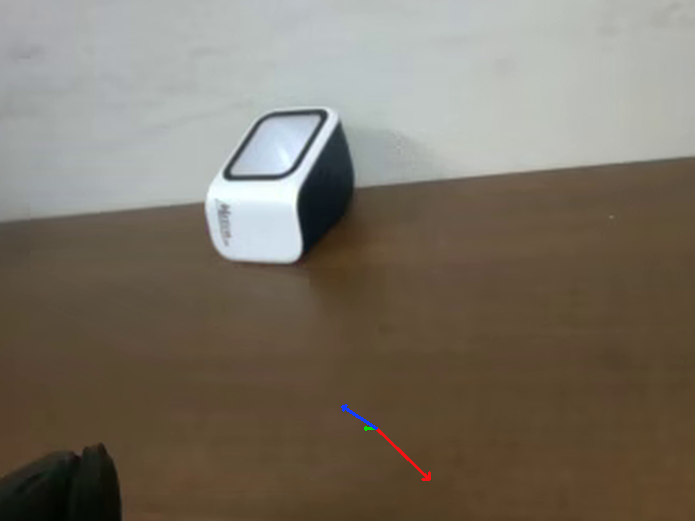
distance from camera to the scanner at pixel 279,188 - 55.2cm
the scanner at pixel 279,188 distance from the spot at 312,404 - 19.9cm
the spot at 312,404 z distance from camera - 41.1cm
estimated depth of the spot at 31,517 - 8.8cm
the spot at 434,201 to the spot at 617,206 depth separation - 9.1cm
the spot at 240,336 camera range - 49.7cm
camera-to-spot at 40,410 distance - 47.9cm
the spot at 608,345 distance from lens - 38.6cm
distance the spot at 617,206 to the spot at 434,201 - 16.0cm
